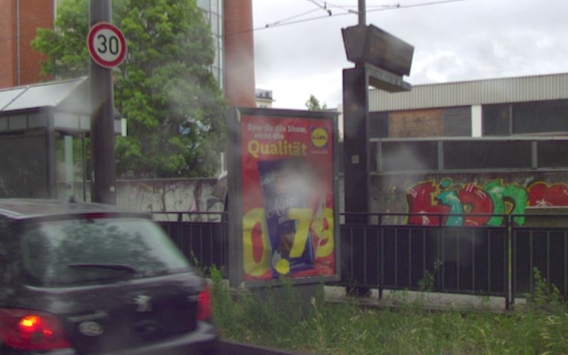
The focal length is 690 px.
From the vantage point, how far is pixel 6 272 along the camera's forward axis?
4069 mm

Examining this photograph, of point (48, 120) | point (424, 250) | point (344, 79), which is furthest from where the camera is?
point (48, 120)

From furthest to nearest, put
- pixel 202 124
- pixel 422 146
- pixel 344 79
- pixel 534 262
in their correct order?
pixel 202 124, pixel 422 146, pixel 344 79, pixel 534 262

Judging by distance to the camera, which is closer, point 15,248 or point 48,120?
point 15,248

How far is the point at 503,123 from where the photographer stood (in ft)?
75.5

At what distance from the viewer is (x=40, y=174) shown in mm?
10396

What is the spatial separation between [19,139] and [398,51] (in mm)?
5963

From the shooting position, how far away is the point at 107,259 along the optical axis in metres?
3.54

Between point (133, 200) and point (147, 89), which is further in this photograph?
point (147, 89)

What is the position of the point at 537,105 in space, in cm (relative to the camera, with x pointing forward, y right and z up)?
(2262, 818, 225)

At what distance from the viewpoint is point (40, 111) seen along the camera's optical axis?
10.4 m

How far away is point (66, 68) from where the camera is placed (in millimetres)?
34904

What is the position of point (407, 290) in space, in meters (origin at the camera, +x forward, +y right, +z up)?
(7.76, 1.38, -1.24)

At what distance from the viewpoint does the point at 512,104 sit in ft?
75.1

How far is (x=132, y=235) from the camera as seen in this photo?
3634 mm

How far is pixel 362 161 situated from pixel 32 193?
545 cm

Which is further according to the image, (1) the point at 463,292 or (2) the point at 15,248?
(1) the point at 463,292

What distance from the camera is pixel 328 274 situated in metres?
7.02

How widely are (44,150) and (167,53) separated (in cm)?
2262

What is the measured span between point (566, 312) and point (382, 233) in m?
2.19

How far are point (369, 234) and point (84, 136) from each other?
644cm

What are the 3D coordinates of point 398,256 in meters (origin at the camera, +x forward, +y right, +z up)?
(7.81, 1.29, -0.87)

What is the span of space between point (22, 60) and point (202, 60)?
11747 millimetres
